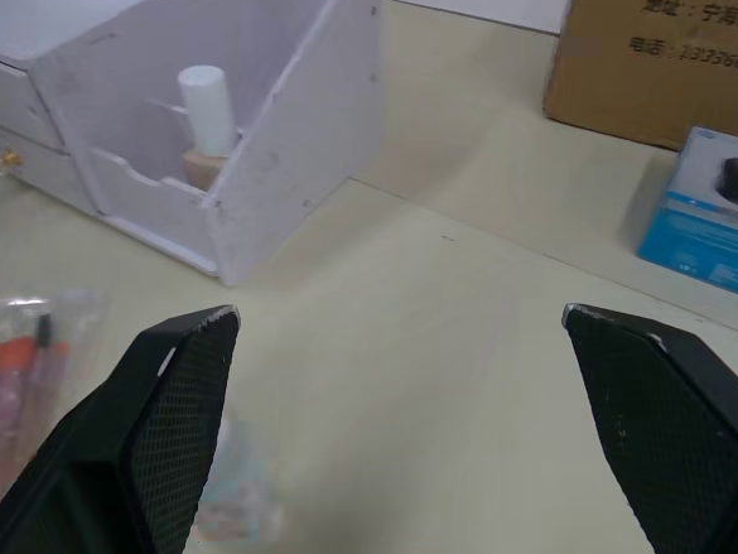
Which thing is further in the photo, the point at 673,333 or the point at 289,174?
the point at 289,174

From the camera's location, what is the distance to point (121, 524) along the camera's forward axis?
6.0 cm

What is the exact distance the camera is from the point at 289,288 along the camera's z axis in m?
0.313

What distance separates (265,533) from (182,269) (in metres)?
0.178

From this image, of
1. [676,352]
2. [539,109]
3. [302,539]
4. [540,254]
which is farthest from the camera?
[539,109]

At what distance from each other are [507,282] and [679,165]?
138 mm

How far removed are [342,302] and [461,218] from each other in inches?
4.55

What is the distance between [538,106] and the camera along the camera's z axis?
0.476 m

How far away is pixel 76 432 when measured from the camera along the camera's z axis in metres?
0.060

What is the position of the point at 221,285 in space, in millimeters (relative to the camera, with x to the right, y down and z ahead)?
(-93, 5, 313)

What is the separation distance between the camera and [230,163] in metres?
0.268

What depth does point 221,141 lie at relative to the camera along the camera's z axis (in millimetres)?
273

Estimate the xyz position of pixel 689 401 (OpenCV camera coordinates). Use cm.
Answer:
(4.3, 1.7, 6.7)

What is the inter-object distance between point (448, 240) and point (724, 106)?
0.791 ft

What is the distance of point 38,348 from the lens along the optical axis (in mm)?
273

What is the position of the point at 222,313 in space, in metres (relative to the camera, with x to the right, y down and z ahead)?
(-0.028, 0.007, 0.095)

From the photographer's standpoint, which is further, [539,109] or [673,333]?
[539,109]

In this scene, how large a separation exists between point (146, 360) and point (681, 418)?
75 millimetres

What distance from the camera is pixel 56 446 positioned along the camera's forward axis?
2.31 inches

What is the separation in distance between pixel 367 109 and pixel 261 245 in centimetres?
13.8

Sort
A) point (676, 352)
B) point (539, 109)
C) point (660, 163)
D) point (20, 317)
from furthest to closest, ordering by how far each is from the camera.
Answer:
point (539, 109)
point (660, 163)
point (20, 317)
point (676, 352)

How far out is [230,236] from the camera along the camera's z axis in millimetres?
290
